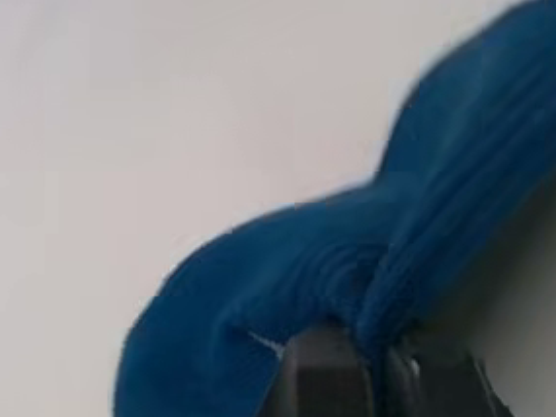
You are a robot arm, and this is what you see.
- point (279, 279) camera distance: 10.8 centimeters
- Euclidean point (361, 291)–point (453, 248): 1.2 centimeters
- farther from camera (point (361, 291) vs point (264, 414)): point (361, 291)
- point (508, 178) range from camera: 9.2 centimeters
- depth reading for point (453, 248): 9.0 centimeters
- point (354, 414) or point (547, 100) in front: point (354, 414)
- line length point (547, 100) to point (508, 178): 1.1 centimeters
